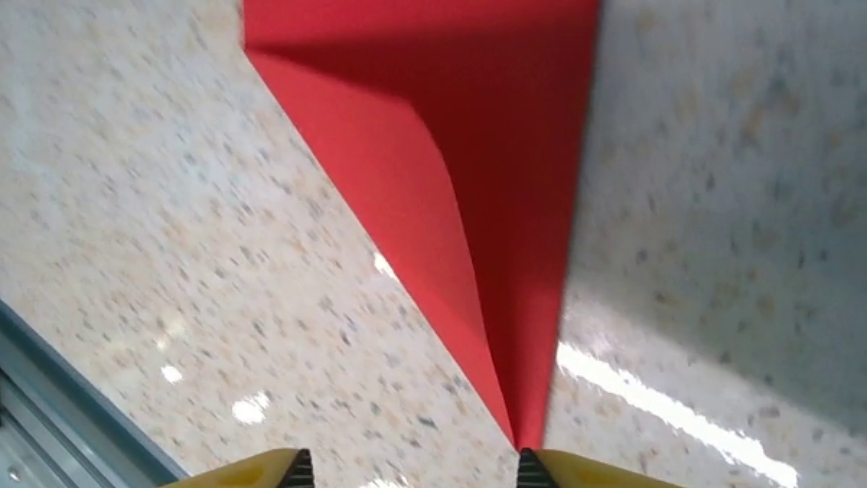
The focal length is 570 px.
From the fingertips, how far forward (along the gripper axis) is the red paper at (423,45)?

71 millimeters.

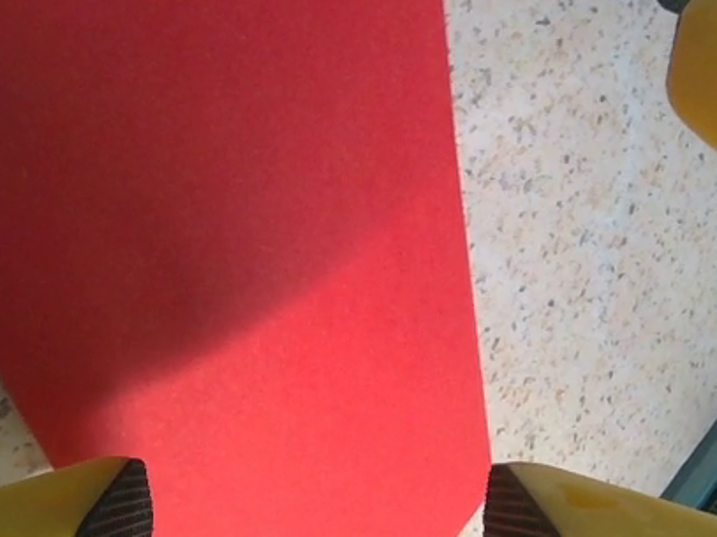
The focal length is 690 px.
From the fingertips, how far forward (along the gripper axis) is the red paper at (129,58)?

27 millimeters.

